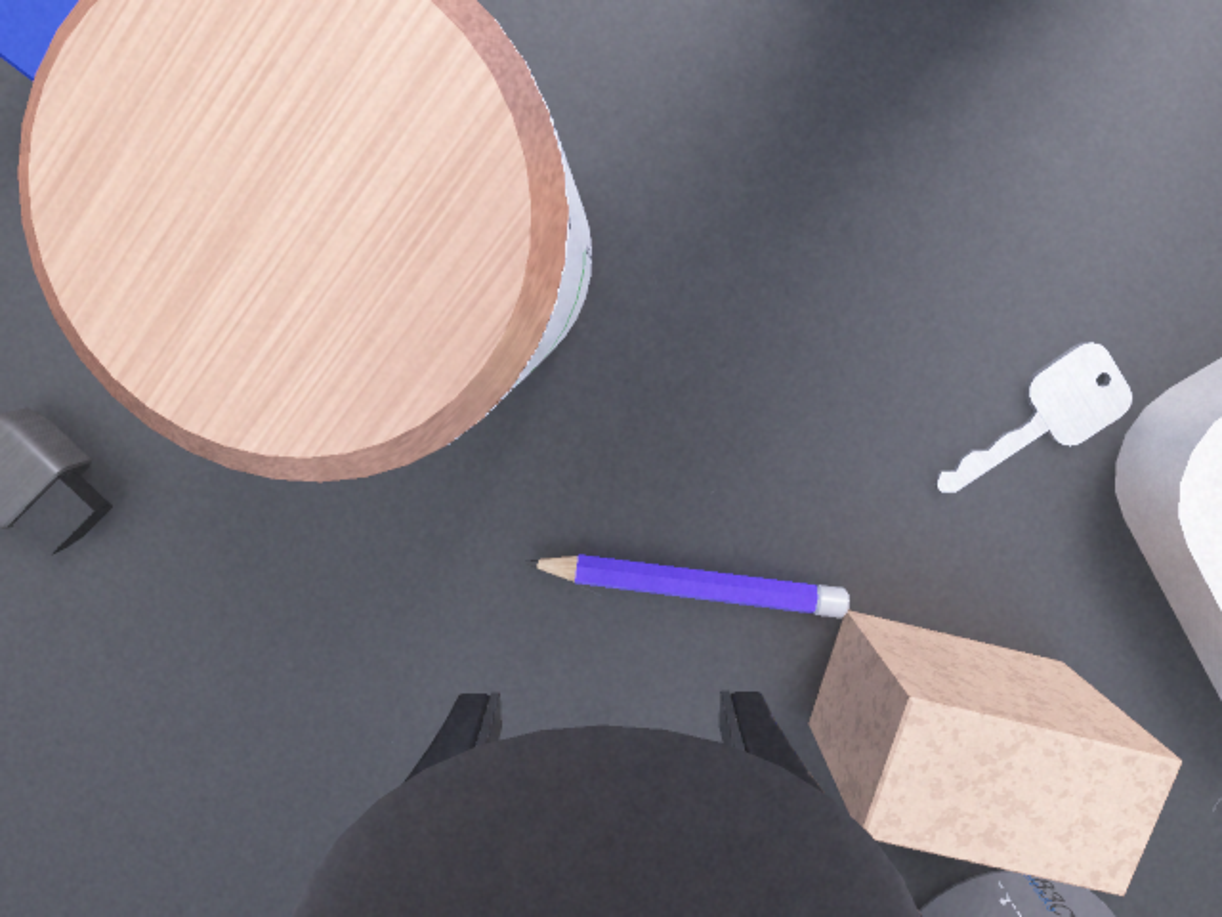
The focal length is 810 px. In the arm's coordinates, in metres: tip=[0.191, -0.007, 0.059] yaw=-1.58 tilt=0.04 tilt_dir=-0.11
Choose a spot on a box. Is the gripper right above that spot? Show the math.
Box: pixel (988, 755)
Going straight down, the gripper lands at: (610, 596)
Offset right in the image ≈ 0.086 m
Offset up in the image ≈ -0.018 m
Image right, in the arm's axes = (cos(yaw), sin(yaw)) = (cos(-1.58), sin(-1.58)) = (-0.009, -1.000)
Image up, in the arm's axes = (-sin(yaw), cos(yaw)) = (1.000, -0.009)
Move = offset right × image right + offset up × image up = 0.086 × (-0.009, -1.000) + (-0.018) × (1.000, -0.009) = (-0.019, -0.086) m
New position = tip + move = (0.191, -0.007) + (-0.019, -0.086) = (0.172, -0.093) m
Length of the move = √((-0.019)² + (-0.086)²) = 0.088 m
Lined up (within 0.02 m)? 0.088 ≥ 0.02, so no
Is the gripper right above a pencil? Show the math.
Pencil: pixel (699, 583)
Going straight down, the gripper lands at: (610, 596)
Offset right in the image ≈ 0.025 m
Offset up in the image ≈ 0.007 m
Image right, in the arm's axes = (cos(yaw), sin(yaw)) = (cos(-1.58), sin(-1.58)) = (-0.009, -1.000)
Image up, in the arm's axes = (-sin(yaw), cos(yaw)) = (1.000, -0.009)
Move = offset right × image right + offset up × image up = 0.025 × (-0.009, -1.000) + 0.007 × (1.000, -0.009) = (0.007, -0.025) m
New position = tip + move = (0.191, -0.007) + (0.007, -0.025) = (0.198, -0.032) m
Length of the move = √(0.007² + (-0.025)²) = 0.026 m
Lined up (within 0.02 m)? 0.026 ≥ 0.02, so no
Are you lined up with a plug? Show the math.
Plug: pixel (44, 482)
Going straight down, the gripper lands at: (610, 596)
Offset right in the image ≈ -0.146 m
Offset up in the image ≈ 0.039 m
Image right, in the arm's axes = (cos(yaw), sin(yaw)) = (cos(-1.58), sin(-1.58)) = (-0.009, -1.000)
Image up, in the arm's axes = (-sin(yaw), cos(yaw)) = (1.000, -0.009)
Move = offset right × image right + offset up × image up = -0.146 × (-0.009, -1.000) + 0.039 × (1.000, -0.009) = (0.040, 0.146) m
New position = tip + move = (0.191, -0.007) + (0.040, 0.146) = (0.231, 0.139) m
Length of the move = √(0.040² + 0.146²) = 0.151 m
Lined up (within 0.02 m)? 0.151 ≥ 0.02, so no
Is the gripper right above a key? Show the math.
Key: pixel (1056, 409)
Going straight down, the gripper lands at: (610, 596)
Offset right in the image ≈ 0.121 m
Offset up in the image ≈ 0.053 m
Image right, in the arm's axes = (cos(yaw), sin(yaw)) = (cos(-1.58), sin(-1.58)) = (-0.009, -1.000)
Image up, in the arm's axes = (-sin(yaw), cos(yaw)) = (1.000, -0.009)
Move = offset right × image right + offset up × image up = 0.121 × (-0.009, -1.000) + 0.053 × (1.000, -0.009) = (0.052, -0.121) m
New position = tip + move = (0.191, -0.007) + (0.052, -0.121) = (0.243, -0.128) m
Length of the move = √(0.052² + (-0.121)²) = 0.132 m
Lined up (within 0.02 m)? 0.132 ≥ 0.02, so no
